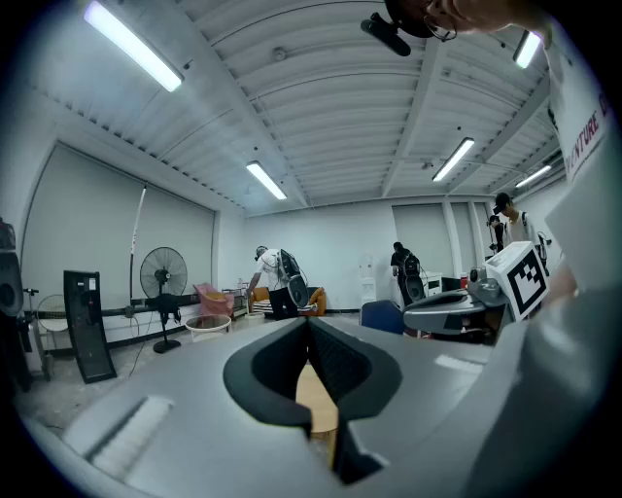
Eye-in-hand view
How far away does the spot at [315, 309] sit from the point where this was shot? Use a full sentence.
The estimated depth of the spot at [315, 309] from the camera is 2.81 m.
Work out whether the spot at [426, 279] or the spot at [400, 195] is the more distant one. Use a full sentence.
Between the spot at [426, 279] and the spot at [400, 195], the object deeper in the scene is the spot at [400, 195].
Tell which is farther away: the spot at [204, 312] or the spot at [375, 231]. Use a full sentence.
For the spot at [204, 312] versus the spot at [375, 231], the deeper object is the spot at [375, 231].
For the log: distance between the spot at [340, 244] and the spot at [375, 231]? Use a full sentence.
The direct distance between the spot at [340, 244] and the spot at [375, 231] works out to 0.96 m.
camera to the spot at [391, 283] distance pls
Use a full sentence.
The photo places the spot at [391, 283] at a depth of 3.19 m.
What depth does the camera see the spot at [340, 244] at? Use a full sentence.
In camera coordinates, the spot at [340, 244] has a depth of 3.63 m.
